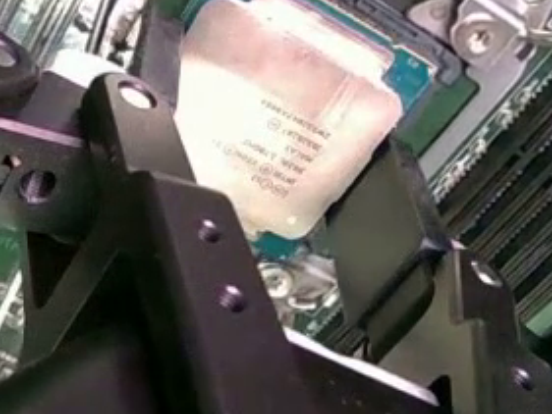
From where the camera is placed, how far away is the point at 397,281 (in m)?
0.136

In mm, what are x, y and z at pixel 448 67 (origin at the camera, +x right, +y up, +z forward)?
(34, 27, 155)

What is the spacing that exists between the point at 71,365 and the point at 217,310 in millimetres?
15

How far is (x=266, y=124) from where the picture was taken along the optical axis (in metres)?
0.151

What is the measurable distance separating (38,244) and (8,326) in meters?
0.093

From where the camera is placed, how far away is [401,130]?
164 millimetres

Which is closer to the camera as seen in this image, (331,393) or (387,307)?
(331,393)

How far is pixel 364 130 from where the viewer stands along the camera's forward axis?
6.06 inches

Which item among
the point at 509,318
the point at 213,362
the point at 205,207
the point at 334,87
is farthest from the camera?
the point at 334,87

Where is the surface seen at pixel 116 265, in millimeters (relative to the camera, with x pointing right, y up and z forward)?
(-19, -7, 91)

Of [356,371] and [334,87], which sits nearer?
[356,371]

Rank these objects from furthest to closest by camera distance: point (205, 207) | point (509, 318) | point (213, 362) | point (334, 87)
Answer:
point (334, 87)
point (509, 318)
point (205, 207)
point (213, 362)

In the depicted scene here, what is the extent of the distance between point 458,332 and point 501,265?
8.0 cm

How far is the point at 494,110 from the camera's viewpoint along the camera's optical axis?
0.163m

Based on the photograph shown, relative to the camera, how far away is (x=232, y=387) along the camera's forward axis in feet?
0.232

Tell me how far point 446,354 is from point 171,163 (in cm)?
4.5

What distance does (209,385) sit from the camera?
0.070m

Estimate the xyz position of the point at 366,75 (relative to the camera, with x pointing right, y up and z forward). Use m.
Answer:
(0.017, 0.025, 0.148)

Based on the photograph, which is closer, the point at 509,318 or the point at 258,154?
the point at 509,318

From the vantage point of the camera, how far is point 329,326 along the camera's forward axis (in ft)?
0.641

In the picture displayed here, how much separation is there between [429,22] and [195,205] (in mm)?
79

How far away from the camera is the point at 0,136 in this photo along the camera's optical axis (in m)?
0.101
